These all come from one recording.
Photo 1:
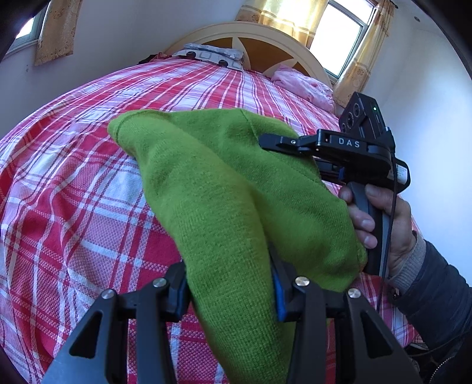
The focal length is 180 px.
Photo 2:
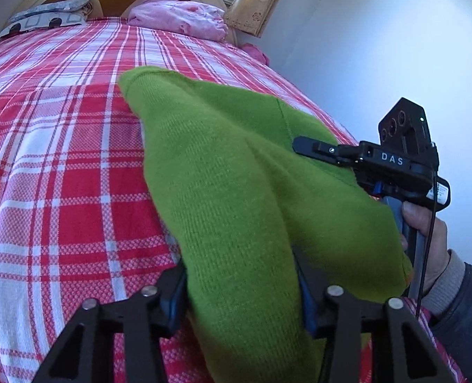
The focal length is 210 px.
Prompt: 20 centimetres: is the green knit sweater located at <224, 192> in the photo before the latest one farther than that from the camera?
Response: Nope

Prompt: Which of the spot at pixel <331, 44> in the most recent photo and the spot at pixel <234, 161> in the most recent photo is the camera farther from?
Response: The spot at pixel <331, 44> in the most recent photo, it's more distant.

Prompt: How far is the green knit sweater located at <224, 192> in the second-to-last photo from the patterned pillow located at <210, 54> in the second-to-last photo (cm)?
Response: Around 151.7 centimetres.

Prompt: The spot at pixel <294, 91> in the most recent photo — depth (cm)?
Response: Somewhere near 62.7 centimetres.

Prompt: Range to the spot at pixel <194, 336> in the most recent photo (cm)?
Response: Its depth is about 9.8 centimetres.

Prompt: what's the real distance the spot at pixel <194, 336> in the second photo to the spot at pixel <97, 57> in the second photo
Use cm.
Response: The distance is about 51.1 centimetres.

